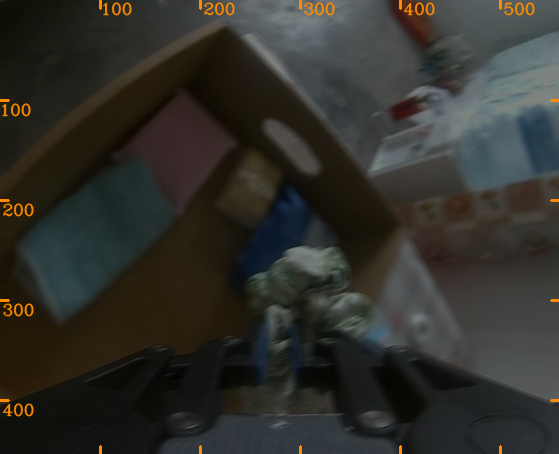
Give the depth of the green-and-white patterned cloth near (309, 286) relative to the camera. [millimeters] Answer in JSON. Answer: {"value_mm": 140}
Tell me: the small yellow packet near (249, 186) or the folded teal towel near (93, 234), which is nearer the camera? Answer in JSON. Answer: {"value": "folded teal towel"}
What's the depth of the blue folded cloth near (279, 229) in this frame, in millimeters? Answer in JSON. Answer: {"value_mm": 314}
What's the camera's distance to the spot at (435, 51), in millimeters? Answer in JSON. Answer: {"value_mm": 1695}
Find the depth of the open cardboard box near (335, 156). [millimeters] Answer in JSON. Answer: {"value_mm": 307}
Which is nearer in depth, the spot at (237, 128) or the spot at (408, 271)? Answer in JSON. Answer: {"value": "spot at (237, 128)"}
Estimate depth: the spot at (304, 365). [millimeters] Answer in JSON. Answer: {"value_mm": 91}
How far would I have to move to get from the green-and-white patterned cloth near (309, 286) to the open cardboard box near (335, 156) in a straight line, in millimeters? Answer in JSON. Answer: {"value_mm": 197}
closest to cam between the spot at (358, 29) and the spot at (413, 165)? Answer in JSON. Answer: {"value": "spot at (413, 165)"}
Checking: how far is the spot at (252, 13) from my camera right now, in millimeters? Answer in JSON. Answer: {"value_mm": 939}
